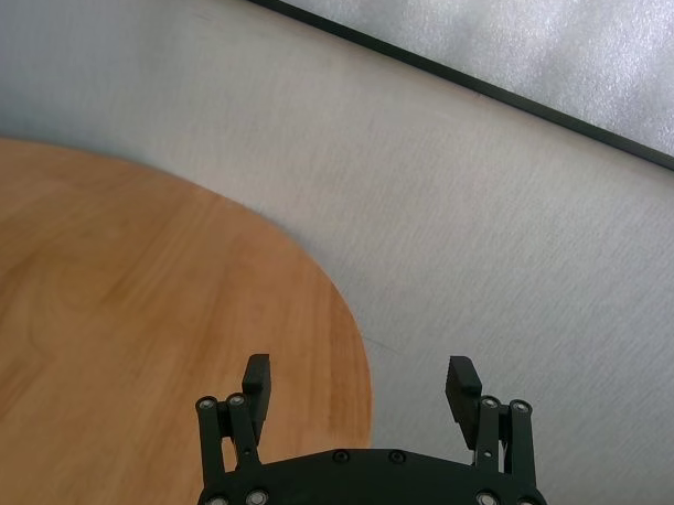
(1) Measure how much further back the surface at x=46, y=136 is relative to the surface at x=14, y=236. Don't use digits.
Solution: twenty-five centimetres
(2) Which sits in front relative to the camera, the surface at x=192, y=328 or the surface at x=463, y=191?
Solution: the surface at x=192, y=328
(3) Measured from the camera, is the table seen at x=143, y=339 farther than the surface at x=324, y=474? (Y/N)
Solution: Y
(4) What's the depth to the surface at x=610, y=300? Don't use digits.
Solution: fifty-two centimetres
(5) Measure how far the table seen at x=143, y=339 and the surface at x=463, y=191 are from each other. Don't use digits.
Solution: thirty-eight centimetres
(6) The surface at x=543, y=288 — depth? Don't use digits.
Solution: fifty-four centimetres
